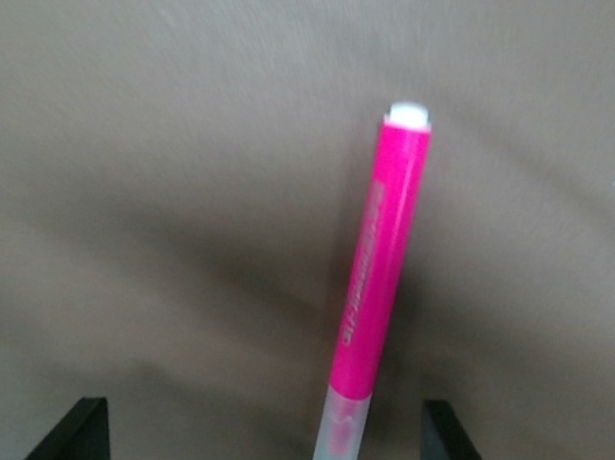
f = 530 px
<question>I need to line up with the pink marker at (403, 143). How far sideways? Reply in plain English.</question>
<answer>In the left-right direction, the pink marker at (403, 143) is displaced from the claw by 3.9 centimetres right.</answer>
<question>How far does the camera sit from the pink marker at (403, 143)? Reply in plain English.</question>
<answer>The pink marker at (403, 143) has a depth from the camera of 14.8 centimetres.</answer>
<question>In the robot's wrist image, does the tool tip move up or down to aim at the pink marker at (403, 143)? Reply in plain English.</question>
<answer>In the wrist camera image, pointing straight at the pink marker at (403, 143) requires the gripper to move up.</answer>
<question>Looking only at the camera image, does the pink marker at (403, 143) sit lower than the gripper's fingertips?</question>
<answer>No.</answer>
